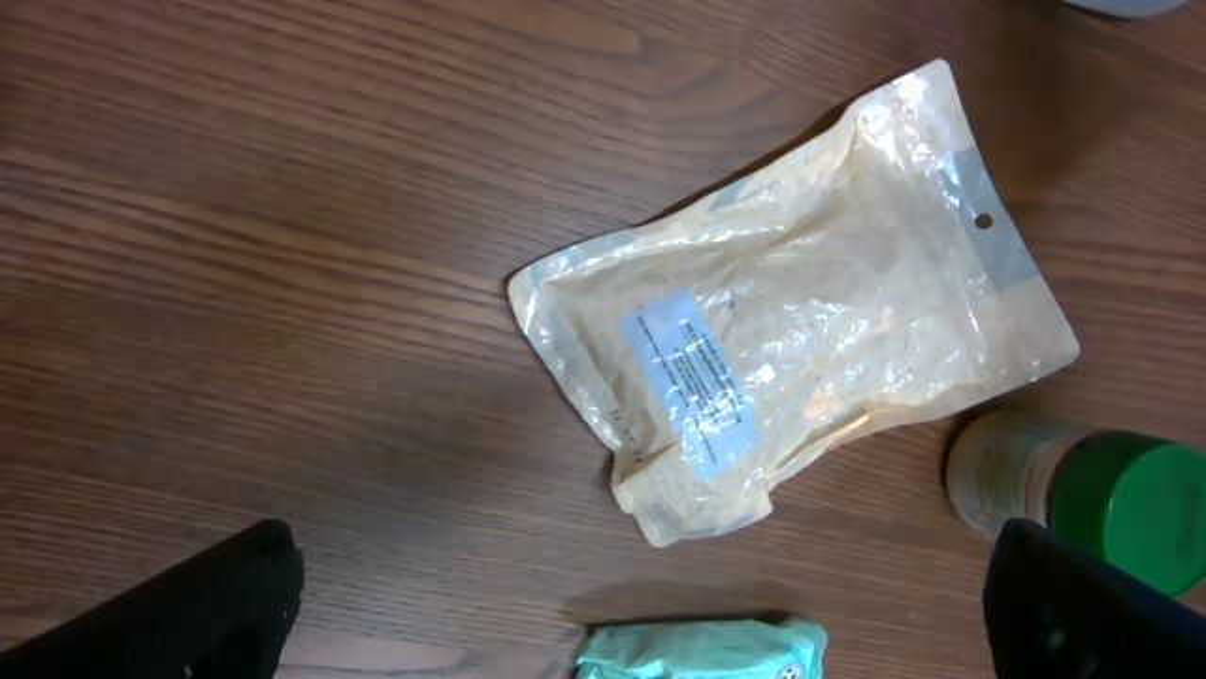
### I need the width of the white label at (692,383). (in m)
0.032 metres

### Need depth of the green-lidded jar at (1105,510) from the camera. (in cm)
24.3 centimetres

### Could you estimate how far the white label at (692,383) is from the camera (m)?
0.255 metres

